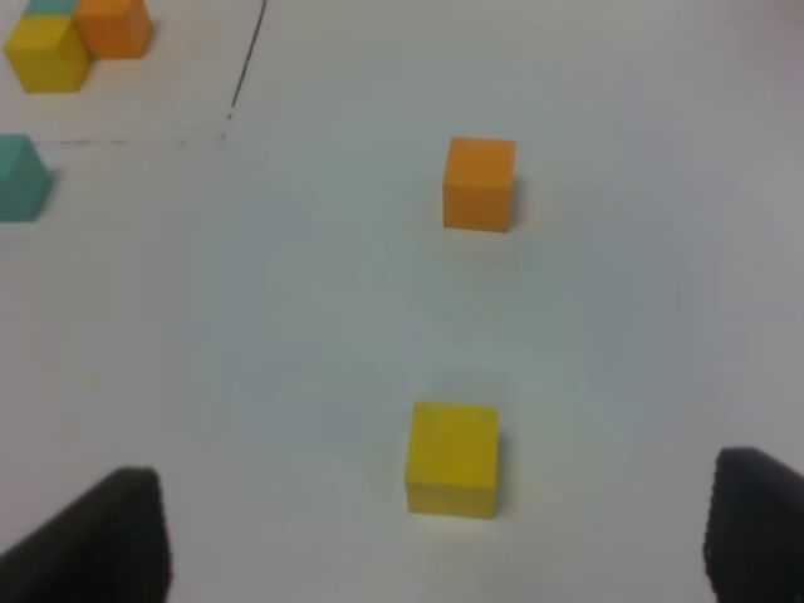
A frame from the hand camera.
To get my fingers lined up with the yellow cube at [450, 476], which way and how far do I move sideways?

21 mm right

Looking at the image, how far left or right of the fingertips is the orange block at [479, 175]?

47 mm right

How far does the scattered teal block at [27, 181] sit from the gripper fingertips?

414 mm

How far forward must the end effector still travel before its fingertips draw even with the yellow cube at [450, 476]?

160 mm

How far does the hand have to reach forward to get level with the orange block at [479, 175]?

310 mm

